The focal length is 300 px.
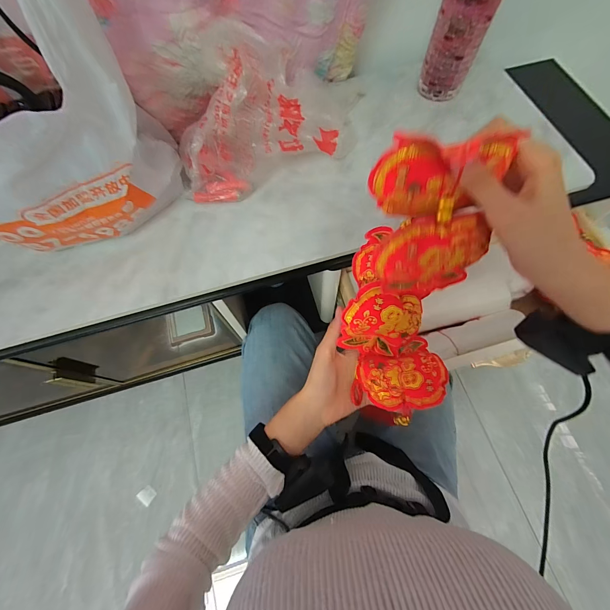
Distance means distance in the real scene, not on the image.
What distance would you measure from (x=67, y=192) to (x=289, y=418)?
0.339 m

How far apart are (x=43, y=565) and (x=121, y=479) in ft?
0.799

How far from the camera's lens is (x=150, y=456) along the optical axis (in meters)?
0.803

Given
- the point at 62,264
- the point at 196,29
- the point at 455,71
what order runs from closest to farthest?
the point at 196,29 → the point at 62,264 → the point at 455,71

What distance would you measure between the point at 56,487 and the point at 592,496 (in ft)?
4.354

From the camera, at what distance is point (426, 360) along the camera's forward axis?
0.342 metres

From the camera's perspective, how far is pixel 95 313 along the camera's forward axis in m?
0.380

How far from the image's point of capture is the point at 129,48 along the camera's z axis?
0.352m

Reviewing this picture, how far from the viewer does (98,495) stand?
762mm

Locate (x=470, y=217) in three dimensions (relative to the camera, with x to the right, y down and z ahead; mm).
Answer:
(125, -66, 224)

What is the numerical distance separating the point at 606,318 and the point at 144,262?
0.486m

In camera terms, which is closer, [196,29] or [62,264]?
[196,29]

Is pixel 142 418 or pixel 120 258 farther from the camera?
pixel 142 418

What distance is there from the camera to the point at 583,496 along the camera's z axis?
72.0cm

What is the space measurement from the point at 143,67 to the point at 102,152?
157 mm

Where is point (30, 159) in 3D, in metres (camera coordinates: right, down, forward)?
(-0.243, -0.129, 0.264)

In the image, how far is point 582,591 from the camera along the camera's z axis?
0.689 metres

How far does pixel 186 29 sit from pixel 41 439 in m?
1.007

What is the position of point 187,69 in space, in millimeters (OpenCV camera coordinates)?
(-152, -306, 386)

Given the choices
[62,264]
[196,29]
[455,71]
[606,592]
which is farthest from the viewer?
[606,592]

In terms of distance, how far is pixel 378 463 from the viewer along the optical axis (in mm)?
433

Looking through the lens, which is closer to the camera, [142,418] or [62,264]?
[62,264]

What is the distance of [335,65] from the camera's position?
0.492 m
